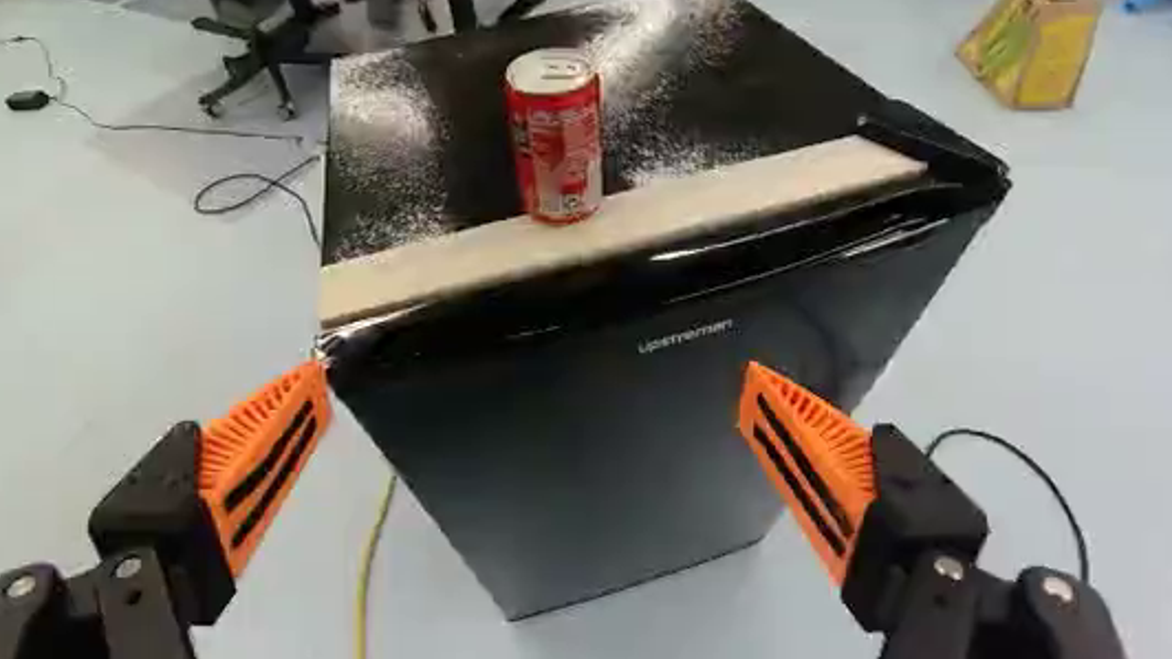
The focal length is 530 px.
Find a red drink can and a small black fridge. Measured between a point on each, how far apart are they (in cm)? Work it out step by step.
Red drink can: pixel (554, 135), depth: about 31.0 cm
Small black fridge: pixel (567, 452), depth: about 45.7 cm
Offset in the image plane: about 23.9 cm
Depth offset = 45.7 - 31.0 = 14.7 cm
Straight-line distance = sqrt(offset in the image plane^2 + depth offset^2) = sqrt(23.9^2 + 14.7^2) = 28.1 cm
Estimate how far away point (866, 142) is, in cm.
39.4
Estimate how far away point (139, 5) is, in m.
3.245
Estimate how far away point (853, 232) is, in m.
0.360
